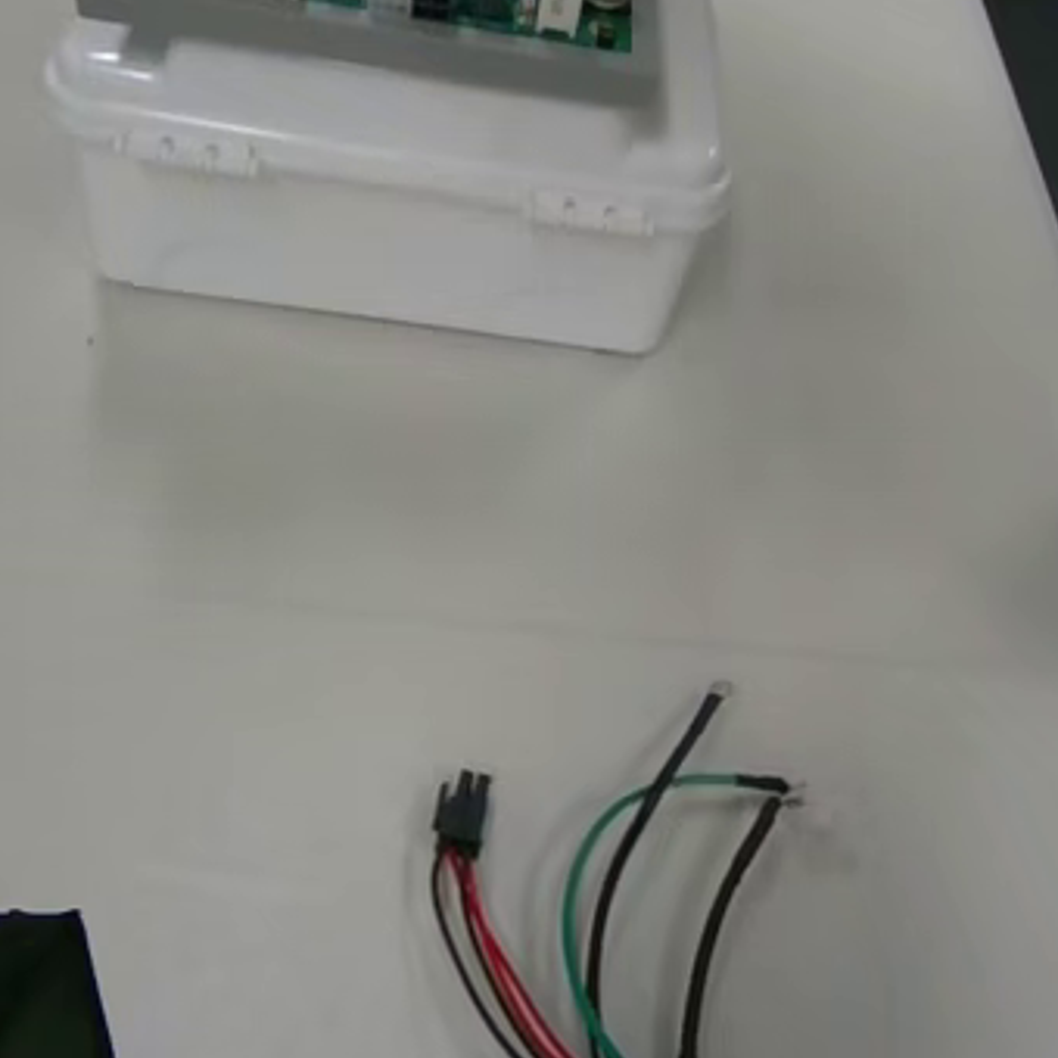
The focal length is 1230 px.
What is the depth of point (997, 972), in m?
0.399
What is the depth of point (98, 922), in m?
0.349
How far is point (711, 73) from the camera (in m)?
0.497
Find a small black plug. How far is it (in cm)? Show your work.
Pixel: (462, 816)
Edge pixels: (454, 851), (470, 772)
Apparent size = √((470 − 454)² + (851 − 772)²) = 81 px
Physical size ≈ 2.5 cm
Distance from the camera = focal length × physical size ÷ apparent size = 1230 × 2.5 ÷ 81 = 38.0 cm
